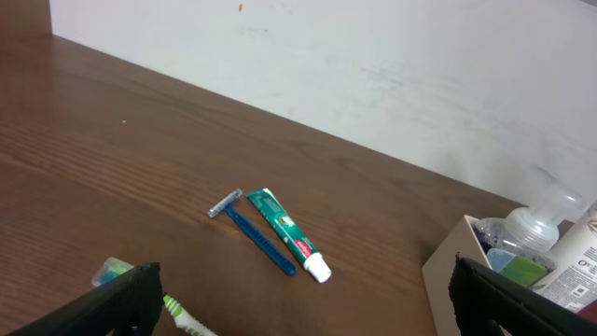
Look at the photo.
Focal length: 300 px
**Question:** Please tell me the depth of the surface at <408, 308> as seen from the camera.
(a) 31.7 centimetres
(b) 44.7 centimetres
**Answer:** a

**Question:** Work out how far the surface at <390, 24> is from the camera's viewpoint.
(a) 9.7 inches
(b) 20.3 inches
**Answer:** b

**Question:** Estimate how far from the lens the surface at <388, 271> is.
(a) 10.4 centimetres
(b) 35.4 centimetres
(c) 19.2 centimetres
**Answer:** b

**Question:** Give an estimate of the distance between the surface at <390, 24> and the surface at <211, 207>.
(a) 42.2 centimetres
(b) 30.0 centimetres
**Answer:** a

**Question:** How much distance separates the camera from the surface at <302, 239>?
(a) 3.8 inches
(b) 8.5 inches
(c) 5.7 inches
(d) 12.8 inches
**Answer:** d

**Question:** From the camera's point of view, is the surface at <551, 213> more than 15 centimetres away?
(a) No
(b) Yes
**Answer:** b

